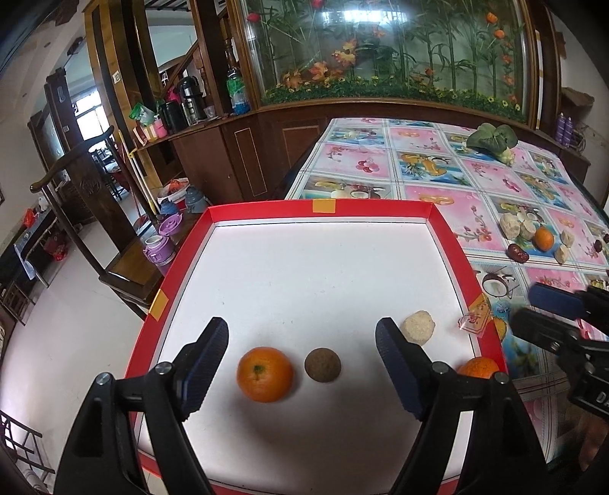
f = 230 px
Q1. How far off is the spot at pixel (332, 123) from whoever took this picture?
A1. about 55.1 cm

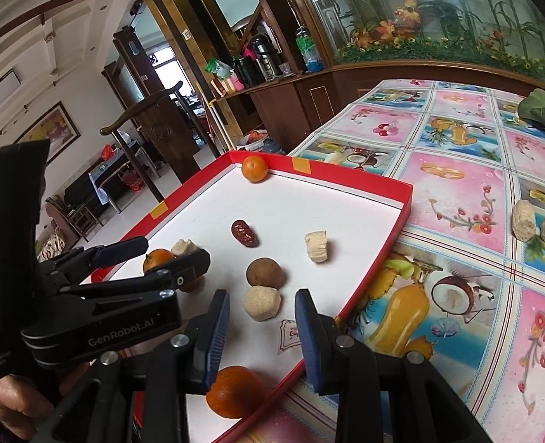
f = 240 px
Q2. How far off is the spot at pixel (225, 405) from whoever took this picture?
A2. about 9.5 cm

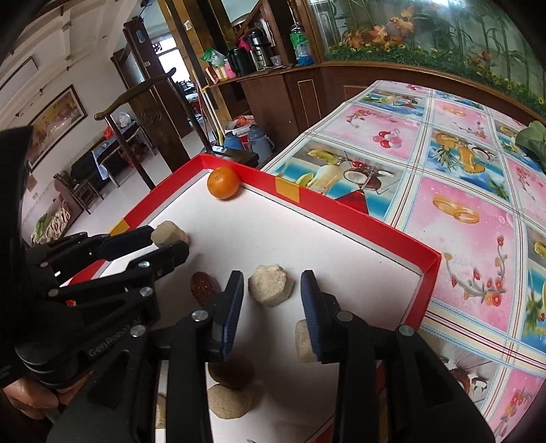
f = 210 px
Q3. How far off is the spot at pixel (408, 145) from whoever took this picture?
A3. about 20.9 cm

